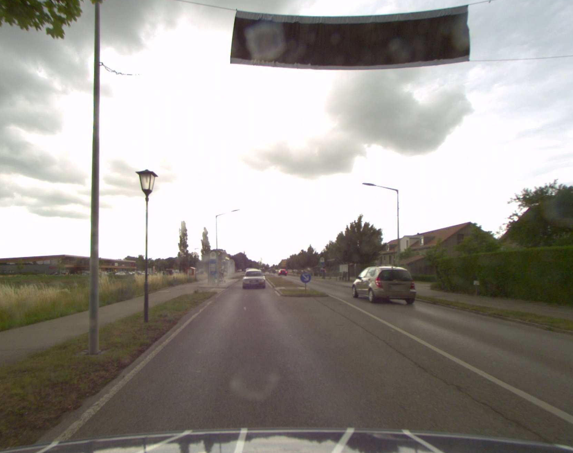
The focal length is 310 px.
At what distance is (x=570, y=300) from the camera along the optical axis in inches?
472

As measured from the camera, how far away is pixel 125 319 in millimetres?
9714

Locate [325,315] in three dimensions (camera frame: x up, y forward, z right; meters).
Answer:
(-2.95, 10.39, 1.20)

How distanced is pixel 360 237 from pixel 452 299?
17.9 m

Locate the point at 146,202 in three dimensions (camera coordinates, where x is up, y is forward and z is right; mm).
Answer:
(666, 8409, -3923)

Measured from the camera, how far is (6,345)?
625 cm

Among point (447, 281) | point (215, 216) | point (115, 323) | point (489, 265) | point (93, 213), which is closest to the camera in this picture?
point (93, 213)

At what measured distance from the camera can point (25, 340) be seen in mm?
6769

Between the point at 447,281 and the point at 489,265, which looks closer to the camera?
the point at 489,265

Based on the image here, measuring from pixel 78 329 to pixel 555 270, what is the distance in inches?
619

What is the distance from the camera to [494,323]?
32.5 ft

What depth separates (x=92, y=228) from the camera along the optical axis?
17.3 ft

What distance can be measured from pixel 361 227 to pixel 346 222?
5.81 ft

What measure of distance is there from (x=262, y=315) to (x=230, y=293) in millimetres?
10041

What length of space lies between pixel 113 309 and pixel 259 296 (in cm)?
762

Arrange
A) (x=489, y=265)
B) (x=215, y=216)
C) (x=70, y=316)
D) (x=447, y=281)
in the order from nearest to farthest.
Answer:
(x=70, y=316) < (x=489, y=265) < (x=447, y=281) < (x=215, y=216)

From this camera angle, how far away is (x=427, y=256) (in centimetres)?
4103

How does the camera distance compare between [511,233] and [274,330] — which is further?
[511,233]

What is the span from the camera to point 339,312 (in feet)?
36.0

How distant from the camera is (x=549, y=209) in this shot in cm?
2042

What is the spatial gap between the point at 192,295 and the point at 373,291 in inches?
417

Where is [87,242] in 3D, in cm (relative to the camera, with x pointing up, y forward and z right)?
(-28, 522, -359)

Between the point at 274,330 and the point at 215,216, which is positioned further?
the point at 215,216
